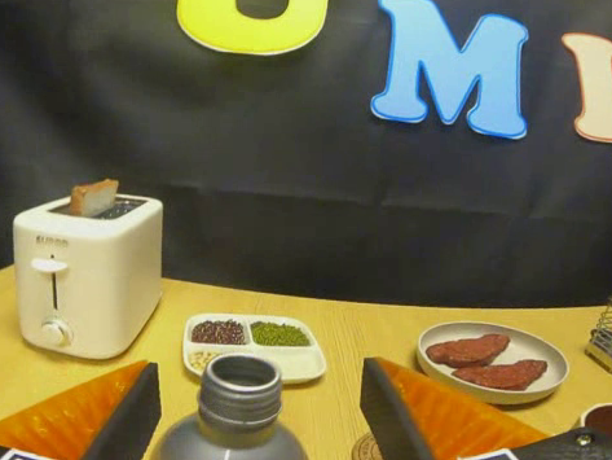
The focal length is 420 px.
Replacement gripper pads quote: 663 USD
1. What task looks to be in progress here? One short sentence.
It looks like the gripper is lining up to grasp the grey open-necked container between its jaws, though the wider goal isn't clear.
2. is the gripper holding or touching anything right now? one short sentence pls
The jaws are open around a grey bottle-like object, but I can't tell for sure whether they're touching it.
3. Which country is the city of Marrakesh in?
Morocco
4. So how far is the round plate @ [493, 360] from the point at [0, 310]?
665 mm
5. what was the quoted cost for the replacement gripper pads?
663 USD
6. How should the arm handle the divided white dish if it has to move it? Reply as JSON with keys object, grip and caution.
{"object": "divided white dish", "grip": "pinch the rim gently", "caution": "keep it level so the contents don't spill"}
